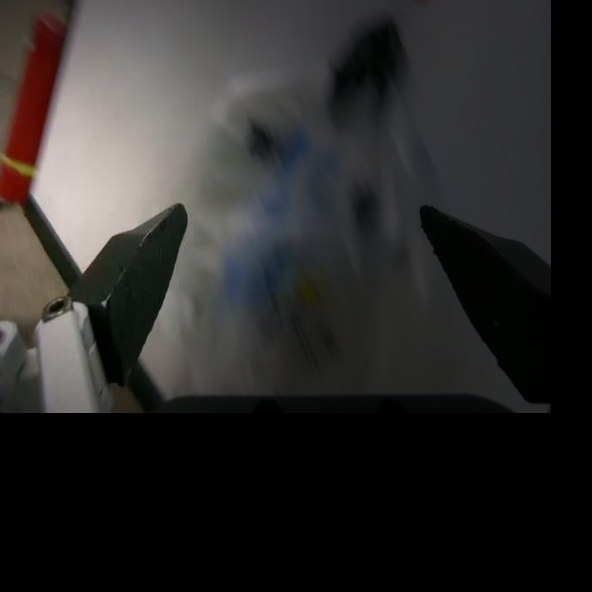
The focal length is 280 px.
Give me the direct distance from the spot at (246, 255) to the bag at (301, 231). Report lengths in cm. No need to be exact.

About 8 cm.

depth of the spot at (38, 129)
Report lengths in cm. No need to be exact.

About 79 cm.

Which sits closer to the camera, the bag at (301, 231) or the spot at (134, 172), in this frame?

The bag at (301, 231).

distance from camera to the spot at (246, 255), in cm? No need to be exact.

About 39 cm.

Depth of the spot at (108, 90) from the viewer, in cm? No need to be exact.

About 66 cm.

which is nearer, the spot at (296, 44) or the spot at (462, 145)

The spot at (462, 145).

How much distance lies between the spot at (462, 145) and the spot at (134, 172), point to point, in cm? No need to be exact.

About 59 cm.

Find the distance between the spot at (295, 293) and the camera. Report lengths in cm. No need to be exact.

About 37 cm.

